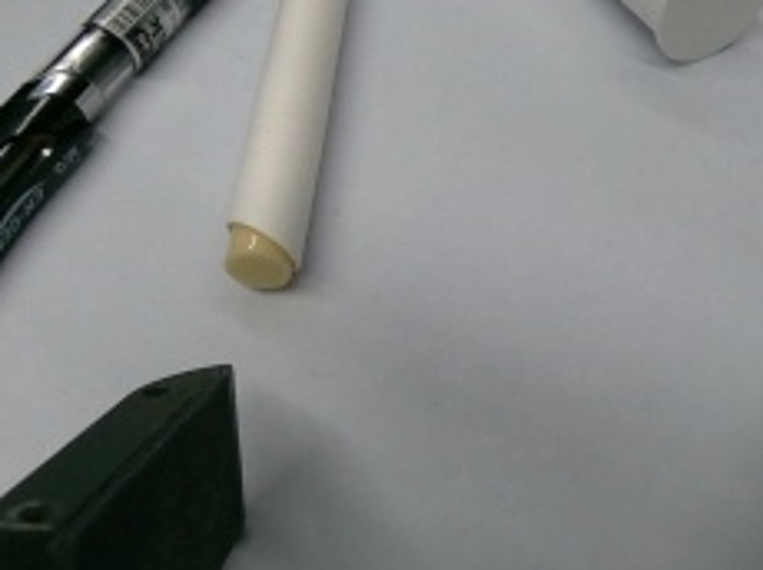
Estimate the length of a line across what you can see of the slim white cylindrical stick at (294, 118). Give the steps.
Physical size ≈ 1.2 cm
Endpoints: (255, 111), (327, 125)
Size in the image = √((327 - 255)² + (125 - 111)²) = 73 px
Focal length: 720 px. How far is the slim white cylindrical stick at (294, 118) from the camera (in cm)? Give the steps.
Depth = focal length · physical size / size in the image = 720 · 1.2 / 73 = 11.8 cm
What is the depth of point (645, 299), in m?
0.12
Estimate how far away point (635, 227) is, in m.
0.12
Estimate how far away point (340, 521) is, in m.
0.10
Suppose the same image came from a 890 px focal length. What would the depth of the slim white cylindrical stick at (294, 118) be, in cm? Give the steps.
Depth = focal length · physical size / size in the image = 890 · 1.2 / 73 = 14.6 cm
